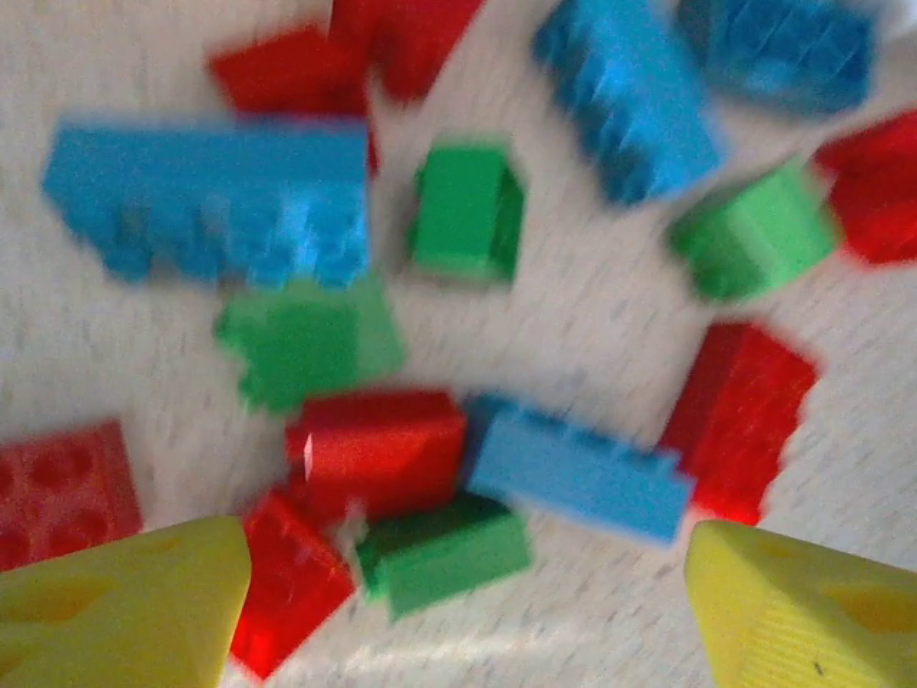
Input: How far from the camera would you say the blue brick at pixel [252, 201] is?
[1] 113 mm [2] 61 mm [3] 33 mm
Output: [1] 113 mm
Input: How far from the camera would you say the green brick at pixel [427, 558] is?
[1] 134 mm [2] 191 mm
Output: [1] 134 mm
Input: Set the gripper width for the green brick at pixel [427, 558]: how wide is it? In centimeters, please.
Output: 2.2 cm
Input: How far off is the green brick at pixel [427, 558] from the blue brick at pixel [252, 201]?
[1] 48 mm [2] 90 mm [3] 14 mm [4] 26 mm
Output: [2] 90 mm
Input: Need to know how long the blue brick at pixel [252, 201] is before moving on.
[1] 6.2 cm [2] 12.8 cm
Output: [1] 6.2 cm
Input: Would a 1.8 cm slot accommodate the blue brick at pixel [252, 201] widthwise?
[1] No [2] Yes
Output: [1] No
